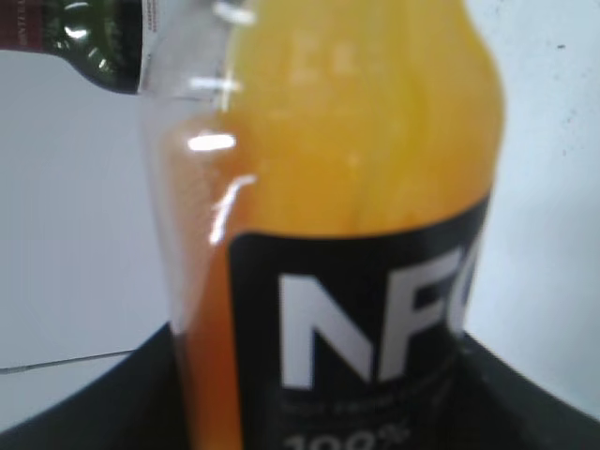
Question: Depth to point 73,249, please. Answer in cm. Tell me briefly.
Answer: The camera is 37.1 cm from point 73,249.

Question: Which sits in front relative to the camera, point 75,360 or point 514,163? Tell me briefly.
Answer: It looks like point 514,163 is nearer.

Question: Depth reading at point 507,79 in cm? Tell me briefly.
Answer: Its depth is about 19.5 cm.

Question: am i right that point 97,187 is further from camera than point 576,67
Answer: Yes.

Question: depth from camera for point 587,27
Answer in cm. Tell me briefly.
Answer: Around 16.5 cm.

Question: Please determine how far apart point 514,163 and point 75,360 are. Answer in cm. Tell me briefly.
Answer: Somewhere around 35.0 cm.

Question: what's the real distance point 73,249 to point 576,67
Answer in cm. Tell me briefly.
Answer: About 35.6 cm, straight-line.

